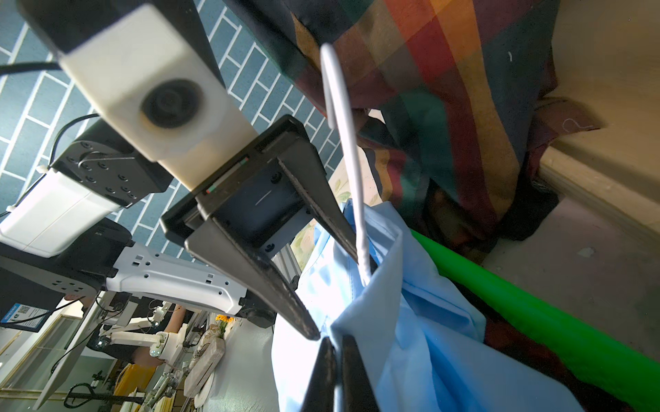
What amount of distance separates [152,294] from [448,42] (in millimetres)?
495

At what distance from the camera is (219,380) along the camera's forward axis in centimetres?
70.9

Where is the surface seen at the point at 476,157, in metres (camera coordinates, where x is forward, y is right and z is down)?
(0.239, 0.148, -0.054)

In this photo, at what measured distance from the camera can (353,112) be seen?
0.942 ft

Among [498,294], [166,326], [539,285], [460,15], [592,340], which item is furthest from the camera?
[166,326]

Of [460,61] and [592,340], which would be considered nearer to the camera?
[592,340]

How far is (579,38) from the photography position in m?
0.302

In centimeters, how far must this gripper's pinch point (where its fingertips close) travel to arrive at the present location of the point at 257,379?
58.7

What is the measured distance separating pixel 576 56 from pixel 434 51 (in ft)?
0.746

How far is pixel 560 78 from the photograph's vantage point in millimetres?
300

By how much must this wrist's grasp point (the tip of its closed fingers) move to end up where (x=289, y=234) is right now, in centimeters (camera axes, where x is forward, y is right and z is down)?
(7.3, -3.2, -3.6)

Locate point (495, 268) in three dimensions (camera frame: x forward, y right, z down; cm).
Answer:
(27.0, 18.9, 6.0)

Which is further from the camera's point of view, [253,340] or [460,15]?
[253,340]

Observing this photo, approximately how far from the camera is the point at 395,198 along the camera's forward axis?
1.172ft

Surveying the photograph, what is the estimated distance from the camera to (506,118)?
0.691 feet

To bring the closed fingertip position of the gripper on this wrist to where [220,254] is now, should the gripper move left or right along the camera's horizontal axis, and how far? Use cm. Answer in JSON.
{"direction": "left", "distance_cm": 6.2}

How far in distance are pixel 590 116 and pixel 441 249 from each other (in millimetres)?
216

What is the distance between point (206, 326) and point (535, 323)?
118.4 cm

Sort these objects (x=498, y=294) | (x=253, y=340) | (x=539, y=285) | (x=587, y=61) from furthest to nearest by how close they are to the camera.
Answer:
(x=253, y=340), (x=587, y=61), (x=539, y=285), (x=498, y=294)

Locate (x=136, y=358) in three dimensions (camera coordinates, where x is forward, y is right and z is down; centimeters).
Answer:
(104.9, -89.3, 61.7)

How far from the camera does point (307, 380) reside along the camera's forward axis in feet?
0.661

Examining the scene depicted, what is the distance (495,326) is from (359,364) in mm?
167

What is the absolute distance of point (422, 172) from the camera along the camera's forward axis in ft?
1.005

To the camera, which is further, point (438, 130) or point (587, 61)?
point (587, 61)

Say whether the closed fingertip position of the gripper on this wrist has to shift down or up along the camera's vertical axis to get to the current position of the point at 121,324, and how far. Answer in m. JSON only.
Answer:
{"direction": "down", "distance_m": 0.281}

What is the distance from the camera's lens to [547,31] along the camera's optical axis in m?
0.184

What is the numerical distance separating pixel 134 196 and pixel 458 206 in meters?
0.335
